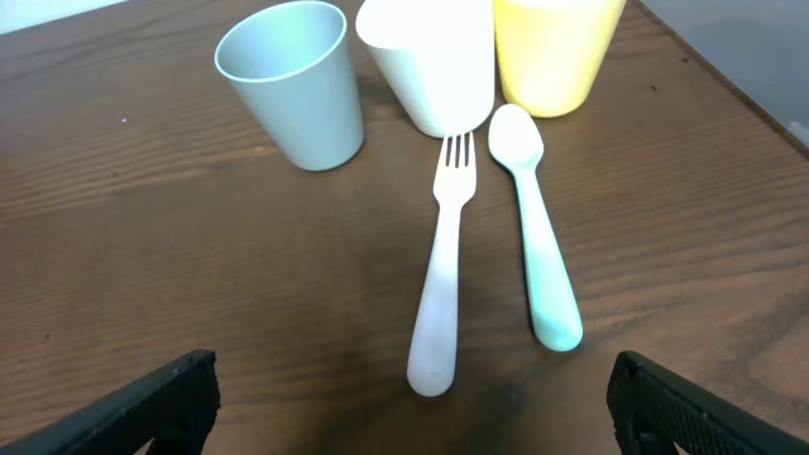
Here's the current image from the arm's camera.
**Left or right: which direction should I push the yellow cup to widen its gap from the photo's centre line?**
right

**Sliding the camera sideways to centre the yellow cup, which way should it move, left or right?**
right

